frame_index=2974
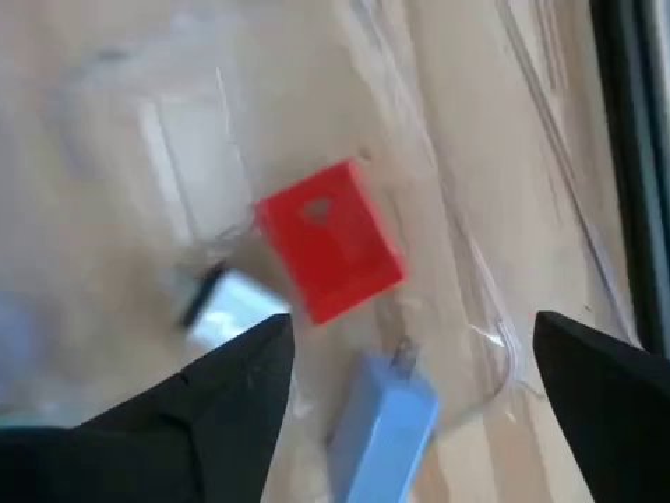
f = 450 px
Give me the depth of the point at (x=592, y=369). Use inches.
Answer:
around 3.1 inches
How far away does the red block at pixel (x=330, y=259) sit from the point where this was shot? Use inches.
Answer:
around 7.3 inches
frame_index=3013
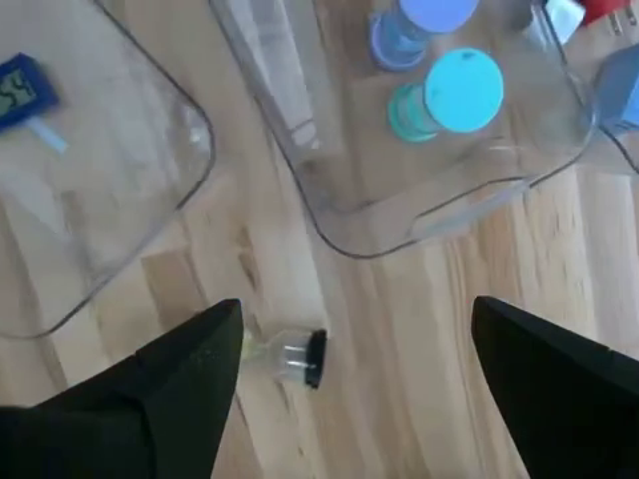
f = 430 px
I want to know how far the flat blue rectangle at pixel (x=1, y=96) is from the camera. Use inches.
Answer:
around 11.7 inches
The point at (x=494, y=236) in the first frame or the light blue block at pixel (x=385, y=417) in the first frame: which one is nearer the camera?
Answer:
the light blue block at pixel (x=385, y=417) in the first frame
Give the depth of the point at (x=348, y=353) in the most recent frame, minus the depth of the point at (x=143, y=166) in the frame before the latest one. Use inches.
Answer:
6.1 inches
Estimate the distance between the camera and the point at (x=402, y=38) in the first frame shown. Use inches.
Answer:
around 8.1 inches
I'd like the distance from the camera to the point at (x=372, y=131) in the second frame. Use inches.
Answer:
around 12.9 inches
